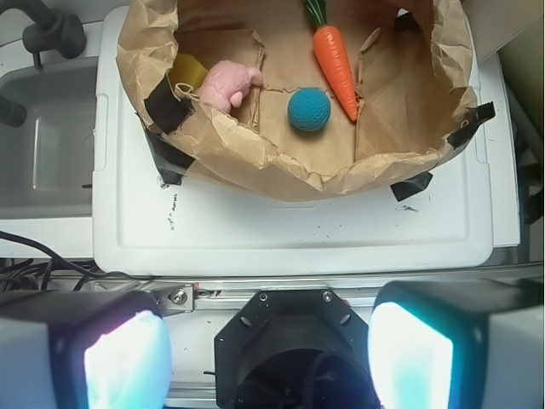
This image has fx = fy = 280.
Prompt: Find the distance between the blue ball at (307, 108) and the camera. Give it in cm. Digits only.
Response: 26.0

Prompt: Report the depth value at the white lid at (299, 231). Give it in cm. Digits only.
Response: 28.2

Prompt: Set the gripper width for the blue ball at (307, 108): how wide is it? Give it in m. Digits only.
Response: 0.041

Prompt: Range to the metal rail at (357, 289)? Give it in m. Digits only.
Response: 0.277

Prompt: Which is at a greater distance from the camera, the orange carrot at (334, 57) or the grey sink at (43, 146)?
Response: grey sink

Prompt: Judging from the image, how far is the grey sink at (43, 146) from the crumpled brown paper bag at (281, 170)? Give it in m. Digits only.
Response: 0.308

